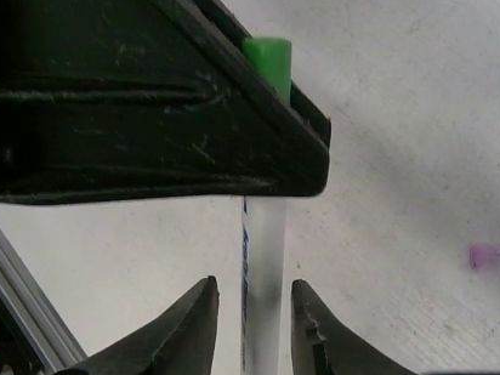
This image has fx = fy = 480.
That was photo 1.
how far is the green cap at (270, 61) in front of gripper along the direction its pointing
About 2.4 cm

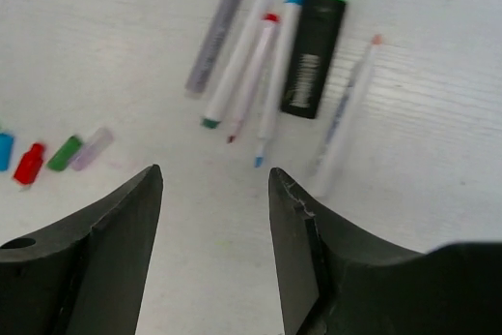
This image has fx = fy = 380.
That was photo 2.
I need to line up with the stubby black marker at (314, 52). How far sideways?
Right by 5.7 cm

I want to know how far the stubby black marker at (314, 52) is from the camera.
About 22.9 cm

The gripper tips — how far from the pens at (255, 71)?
About 11.3 cm

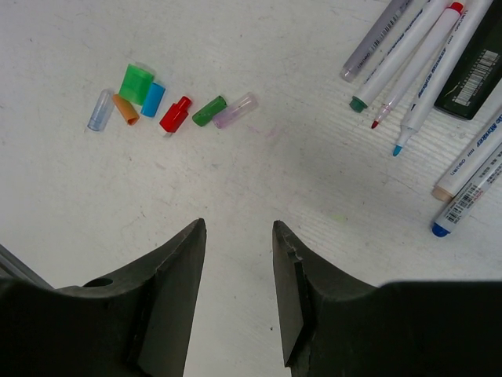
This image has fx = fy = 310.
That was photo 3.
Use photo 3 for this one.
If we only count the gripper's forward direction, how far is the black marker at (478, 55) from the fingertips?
About 10.0 cm

